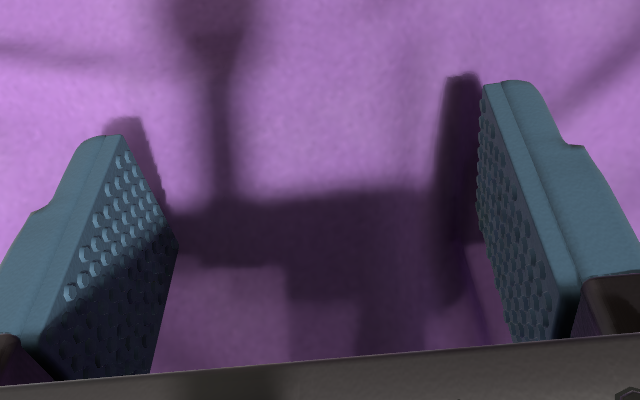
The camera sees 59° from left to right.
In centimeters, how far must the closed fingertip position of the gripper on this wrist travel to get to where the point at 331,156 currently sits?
1.6

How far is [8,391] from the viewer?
7.2 cm

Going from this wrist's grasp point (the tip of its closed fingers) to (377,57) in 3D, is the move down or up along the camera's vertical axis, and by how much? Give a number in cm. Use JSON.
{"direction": "up", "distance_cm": 3.1}

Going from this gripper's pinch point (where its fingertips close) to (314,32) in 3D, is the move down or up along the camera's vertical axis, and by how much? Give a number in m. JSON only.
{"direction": "up", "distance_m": 0.038}

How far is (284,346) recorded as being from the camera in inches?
5.65

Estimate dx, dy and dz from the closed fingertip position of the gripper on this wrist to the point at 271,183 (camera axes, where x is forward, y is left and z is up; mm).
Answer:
(16, 11, -2)

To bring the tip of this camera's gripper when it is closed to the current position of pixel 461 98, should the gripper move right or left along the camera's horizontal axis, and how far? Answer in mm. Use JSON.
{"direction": "right", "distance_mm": 36}

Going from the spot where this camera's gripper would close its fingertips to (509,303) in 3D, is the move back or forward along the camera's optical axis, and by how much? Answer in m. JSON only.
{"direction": "back", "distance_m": 0.020}

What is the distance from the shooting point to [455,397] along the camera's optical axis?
0.062 metres

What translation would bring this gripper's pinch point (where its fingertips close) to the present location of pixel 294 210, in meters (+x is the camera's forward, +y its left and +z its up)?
(0.014, 0.005, -0.009)

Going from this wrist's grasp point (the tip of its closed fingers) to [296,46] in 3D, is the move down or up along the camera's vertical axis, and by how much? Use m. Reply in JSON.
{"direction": "up", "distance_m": 0.034}

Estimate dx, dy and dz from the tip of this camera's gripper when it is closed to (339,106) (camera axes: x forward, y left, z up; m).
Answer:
(0.015, -0.007, 0.018)

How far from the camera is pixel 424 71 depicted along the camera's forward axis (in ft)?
0.450

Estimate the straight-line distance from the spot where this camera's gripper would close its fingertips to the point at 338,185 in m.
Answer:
0.015

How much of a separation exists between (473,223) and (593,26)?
57mm

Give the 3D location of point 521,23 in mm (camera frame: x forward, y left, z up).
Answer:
(141, -50, 44)

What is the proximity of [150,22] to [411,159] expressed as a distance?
3.16 inches

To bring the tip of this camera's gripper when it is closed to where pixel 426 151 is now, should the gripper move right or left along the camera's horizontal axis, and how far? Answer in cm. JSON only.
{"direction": "right", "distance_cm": 2.7}

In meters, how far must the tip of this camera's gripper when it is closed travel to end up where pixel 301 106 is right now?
0.025

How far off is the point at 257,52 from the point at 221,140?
0.082 ft
